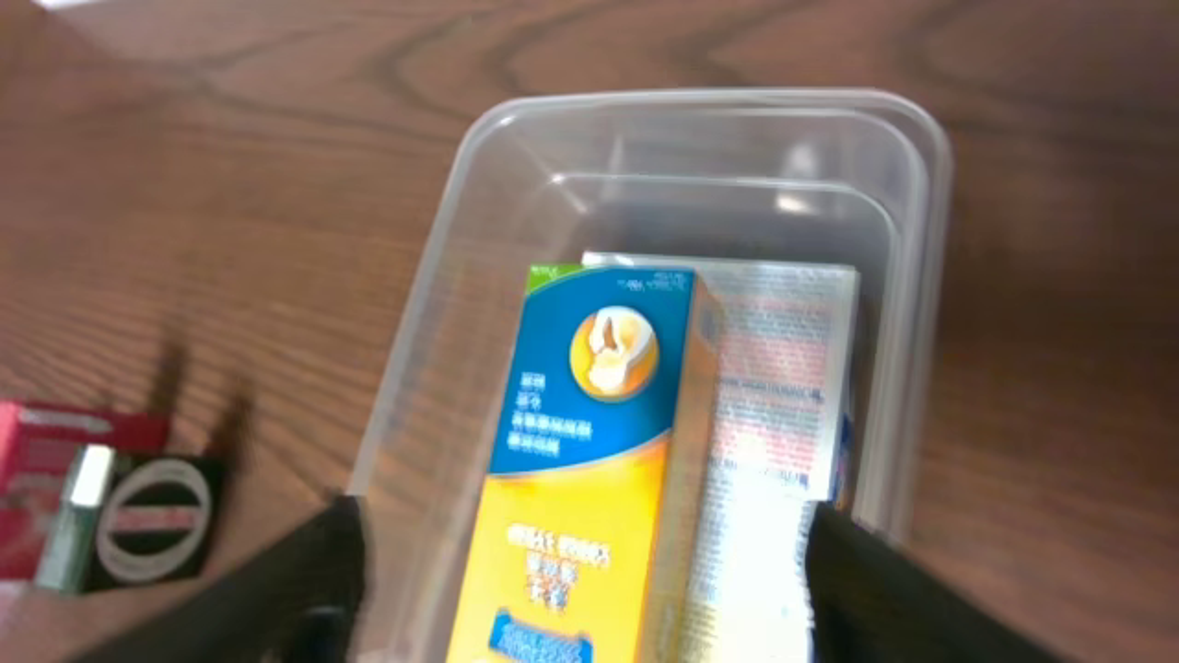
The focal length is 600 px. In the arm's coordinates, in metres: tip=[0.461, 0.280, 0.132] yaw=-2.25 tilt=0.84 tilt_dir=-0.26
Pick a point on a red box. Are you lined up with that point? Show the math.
Red box: at (46, 431)
Where the gripper would land, going straight down: (722, 540)
Error right in the picture ≈ -0.324 m
Error up in the picture ≈ 0.044 m
Picture right, in the arm's axes = (cos(yaw), sin(yaw)) = (cos(-2.25), sin(-2.25)) = (-0.628, -0.778)
Picture up, in the arm's axes = (-sin(yaw), cos(yaw)) = (0.778, -0.628)
Move = error right × picture right + error up × picture up = -0.324 × (-0.628, -0.778) + 0.044 × (0.778, -0.628) = (0.238, 0.224) m
Target = tip + move = (0.461, 0.280) + (0.238, 0.224) = (0.699, 0.504) m
Length of the move = √(0.238² + 0.224²) = 0.327 m
Lined up (within 0.02 m)? 0.327 ≥ 0.02, so no
